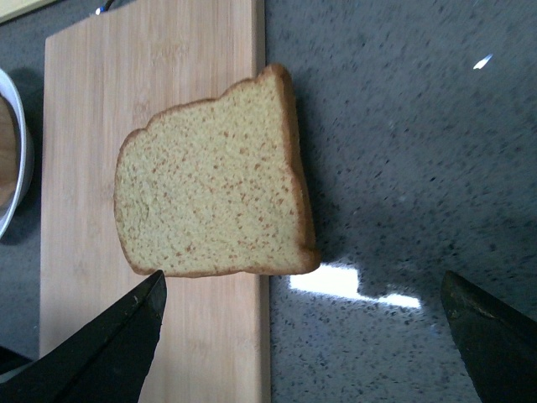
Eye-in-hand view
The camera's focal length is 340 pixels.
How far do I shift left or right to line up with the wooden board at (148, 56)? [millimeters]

Just about 102 millimeters to the left.

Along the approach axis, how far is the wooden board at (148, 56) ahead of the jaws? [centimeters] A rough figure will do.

Something like 20 centimeters.

